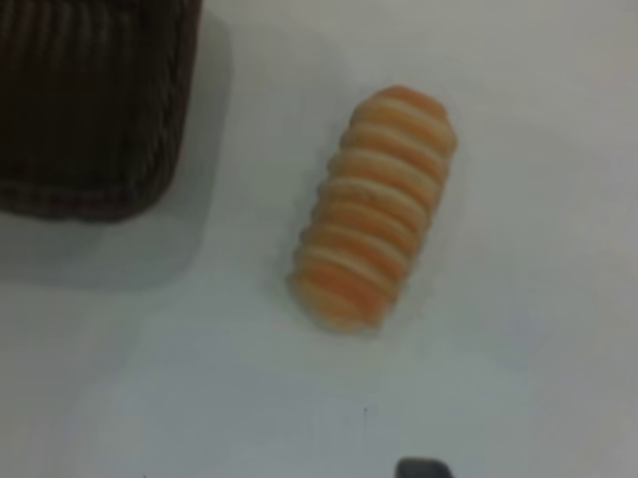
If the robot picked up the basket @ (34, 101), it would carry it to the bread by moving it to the right in the frame.
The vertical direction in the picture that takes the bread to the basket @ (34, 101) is up.
